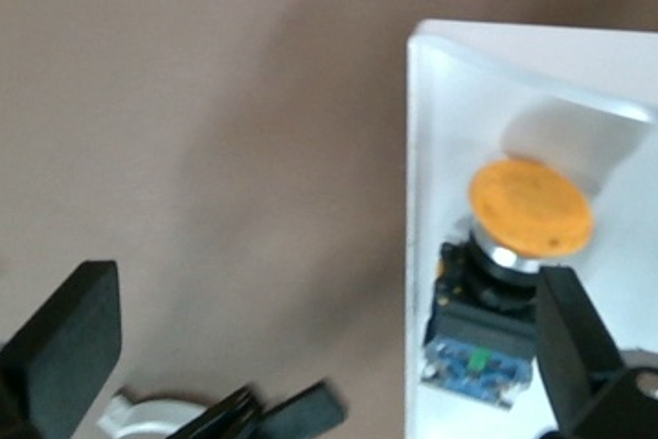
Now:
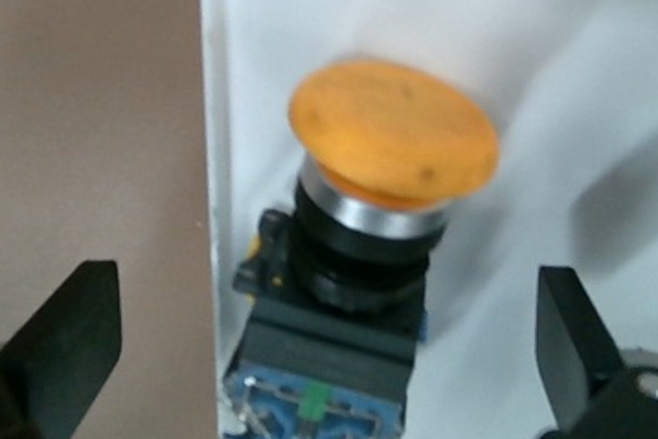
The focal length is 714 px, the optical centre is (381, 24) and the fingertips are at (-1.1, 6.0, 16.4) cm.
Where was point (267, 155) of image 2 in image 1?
[447, 207]
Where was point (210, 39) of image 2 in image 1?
[413, 147]
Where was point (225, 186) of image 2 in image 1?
[421, 230]
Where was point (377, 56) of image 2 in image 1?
[516, 154]
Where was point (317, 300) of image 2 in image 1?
[482, 303]
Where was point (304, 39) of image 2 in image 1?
[472, 144]
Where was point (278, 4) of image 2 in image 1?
[457, 123]
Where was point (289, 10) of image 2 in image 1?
[464, 127]
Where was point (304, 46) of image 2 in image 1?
[472, 148]
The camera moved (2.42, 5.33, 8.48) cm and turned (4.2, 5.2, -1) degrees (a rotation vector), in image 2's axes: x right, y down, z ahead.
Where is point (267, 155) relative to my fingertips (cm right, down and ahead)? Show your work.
Match in image 1: (447, 207)
Lens distortion: small
Without the rotation = (447, 207) rotated by (-4.2, -5.2, 1) degrees = (379, 264)
Disparity in x = 379 - 267 = 112 px
Pixels from centre = 379 - 381 = -2 px
Depth = (focal length * move right - pixels from centre * move ahead) / disparity = (714 * 2.42 - (-2) * 8.48) / 112 = (1727.88 - (-16.96)) / 112 = 1744.84 / 112 = 15.6 cm
Right of the camera = (x - centre x) * depth / focal length = (267 - 381) * 15.6 / 714 = -2.5 cm
Down from the camera = (y - centre y) * depth / focal length = (155 - 24) * 15.6 / 714 = 2.9 cm
Offset = (right, down, depth) - fingertips = (-2.5, 2.9, 15.6) - (-1.1, 6.0, 16.4) = (-1.4, -3.1, -0.8) cm
Between the fingers? no
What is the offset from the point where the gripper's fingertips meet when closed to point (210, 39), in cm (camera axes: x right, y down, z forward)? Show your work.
Match in image 1: (413, 147)
Lens distortion: small
Without the rotation = (413, 147) rotated by (-4.2, -5.2, 1) degrees = (345, 202)
Disparity in y = 202 - 39 = 163 px
Pixels from centre = 202 - 24 = 178 px
Depth = (focal length * move down - pixels from centre * move ahead) / disparity = (714 * 5.33 - 178 * 8.48) / 163 = (3805.62 - 1509.44) / 163 = 2296.18 / 163 = 14.1 cm
Right of the camera = (x - centre x) * depth / focal length = (210 - 381) * 14.1 / 714 = -3.4 cm
Down from the camera = (y - centre y) * depth / focal length = (39 - 24) * 14.1 / 714 = 0.3 cm
Offset = (right, down, depth) - fingertips = (-3.4, 0.3, 14.1) - (-1.1, 6.0, 16.4) = (-2.3, -5.7, -2.3) cm
Between the fingers? no
